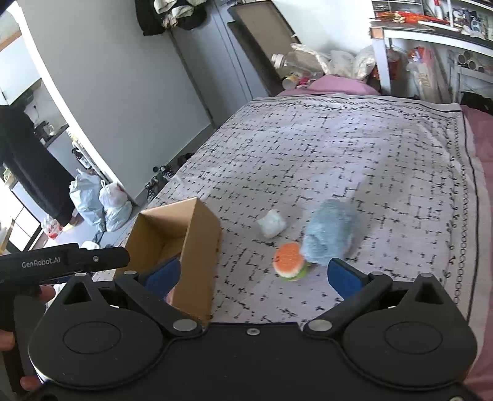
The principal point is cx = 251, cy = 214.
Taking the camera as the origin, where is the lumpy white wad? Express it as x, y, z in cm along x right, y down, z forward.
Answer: (3.0, 3.3, 36.6)
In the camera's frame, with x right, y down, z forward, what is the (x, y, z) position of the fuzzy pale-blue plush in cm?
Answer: (9.5, 3.4, 26.6)
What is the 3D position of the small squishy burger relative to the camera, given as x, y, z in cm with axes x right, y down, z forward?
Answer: (5.0, 7.7, 30.1)
